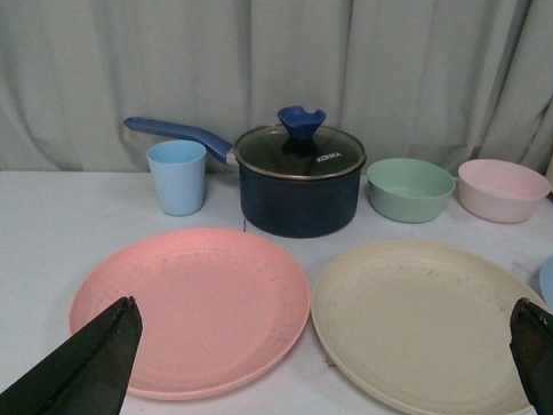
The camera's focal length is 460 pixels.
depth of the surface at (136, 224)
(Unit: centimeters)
Looks like 59.8 cm.
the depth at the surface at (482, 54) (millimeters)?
Roughly 605 mm from the viewpoint.
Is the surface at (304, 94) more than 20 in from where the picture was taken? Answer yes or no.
Yes.
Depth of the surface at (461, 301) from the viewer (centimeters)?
That's 47.1 cm.
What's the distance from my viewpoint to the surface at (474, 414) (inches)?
14.1 in or so.
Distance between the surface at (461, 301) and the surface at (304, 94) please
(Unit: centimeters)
Close to 33.6 cm.
